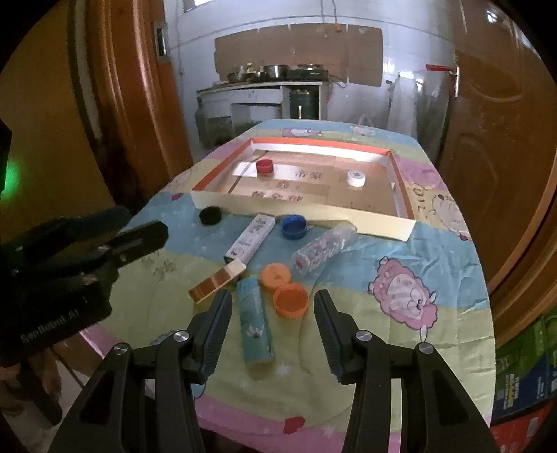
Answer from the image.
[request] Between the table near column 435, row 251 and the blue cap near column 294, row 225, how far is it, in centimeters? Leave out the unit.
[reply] 18.4
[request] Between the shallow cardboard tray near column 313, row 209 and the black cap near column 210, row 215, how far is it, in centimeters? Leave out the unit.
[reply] 13.6
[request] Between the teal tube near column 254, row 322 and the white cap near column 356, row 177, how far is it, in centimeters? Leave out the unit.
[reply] 25.5
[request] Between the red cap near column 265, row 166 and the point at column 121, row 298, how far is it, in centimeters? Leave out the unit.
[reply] 29.0
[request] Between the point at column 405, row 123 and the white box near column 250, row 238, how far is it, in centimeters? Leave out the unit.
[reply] 146.1
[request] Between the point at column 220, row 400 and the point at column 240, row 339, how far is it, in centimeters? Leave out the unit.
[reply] 5.7
